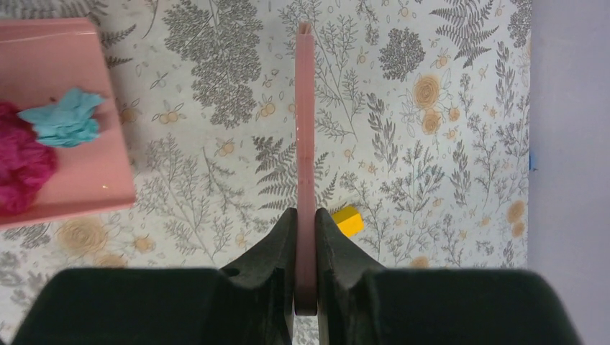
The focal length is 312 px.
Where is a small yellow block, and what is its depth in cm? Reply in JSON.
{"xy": [348, 221], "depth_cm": 37.3}
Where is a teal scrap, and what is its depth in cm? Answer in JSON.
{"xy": [65, 118], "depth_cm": 23.5}
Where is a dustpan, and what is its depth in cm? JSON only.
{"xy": [86, 174], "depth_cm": 26.6}
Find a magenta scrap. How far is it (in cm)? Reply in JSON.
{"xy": [22, 162], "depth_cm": 23.3}
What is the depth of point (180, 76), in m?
0.288
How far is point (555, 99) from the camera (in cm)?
43.0
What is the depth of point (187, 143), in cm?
30.8
